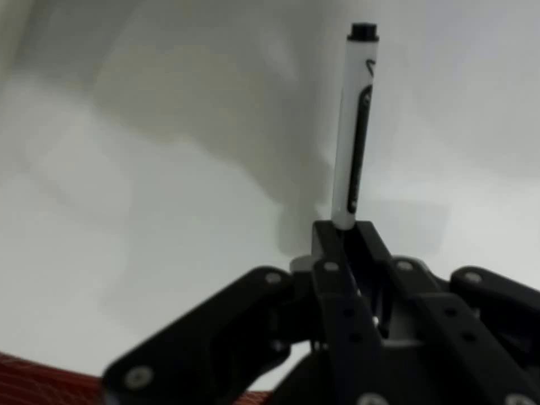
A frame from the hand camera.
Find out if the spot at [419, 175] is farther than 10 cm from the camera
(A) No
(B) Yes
B
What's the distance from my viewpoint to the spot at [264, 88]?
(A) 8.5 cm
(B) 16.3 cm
B
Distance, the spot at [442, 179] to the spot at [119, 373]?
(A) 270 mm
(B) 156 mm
B
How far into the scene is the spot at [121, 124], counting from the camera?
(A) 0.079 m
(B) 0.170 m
B
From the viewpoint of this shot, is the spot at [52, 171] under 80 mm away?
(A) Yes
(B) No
B
